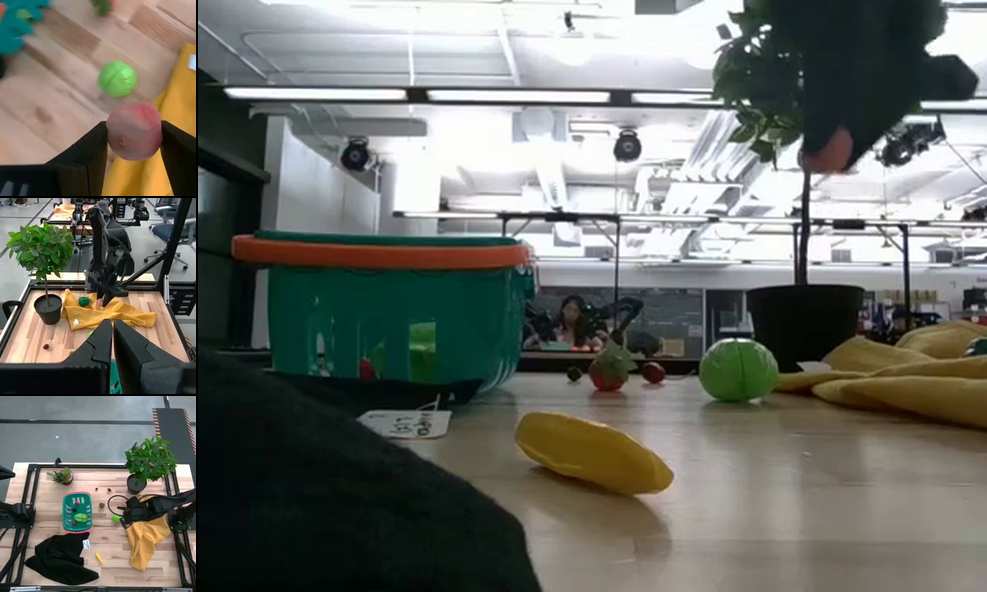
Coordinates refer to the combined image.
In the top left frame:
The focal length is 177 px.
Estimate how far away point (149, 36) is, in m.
0.269
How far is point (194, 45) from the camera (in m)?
0.248
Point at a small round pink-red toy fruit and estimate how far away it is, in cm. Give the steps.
Location: (134, 132)
Edges: (131, 104), (137, 161)
Size in pixels = sqrt((137 - 131)**2 + (161 - 104)**2) = 57 px
Real size ~ 3.1 cm
Depth = focal length * real size / size in pixels = 177 * 3.1 / 57 = 9.6 cm
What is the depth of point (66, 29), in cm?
28.5
